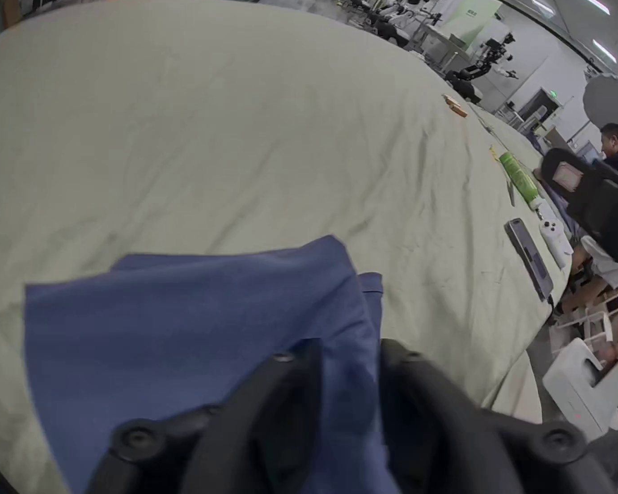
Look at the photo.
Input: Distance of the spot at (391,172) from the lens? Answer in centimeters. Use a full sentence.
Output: Looking through the camera, the spot at (391,172) is about 31.4 cm away.
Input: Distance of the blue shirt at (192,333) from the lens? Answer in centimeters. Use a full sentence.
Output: Looking through the camera, the blue shirt at (192,333) is about 14.0 cm away.
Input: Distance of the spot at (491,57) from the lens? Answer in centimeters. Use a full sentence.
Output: Looking through the camera, the spot at (491,57) is about 252.5 cm away.
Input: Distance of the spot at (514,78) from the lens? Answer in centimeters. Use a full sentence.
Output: Looking through the camera, the spot at (514,78) is about 261.3 cm away.
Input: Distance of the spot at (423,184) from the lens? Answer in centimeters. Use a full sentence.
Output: Looking through the camera, the spot at (423,184) is about 32.7 cm away.
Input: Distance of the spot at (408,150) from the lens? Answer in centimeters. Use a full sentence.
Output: Looking through the camera, the spot at (408,150) is about 35.8 cm away.
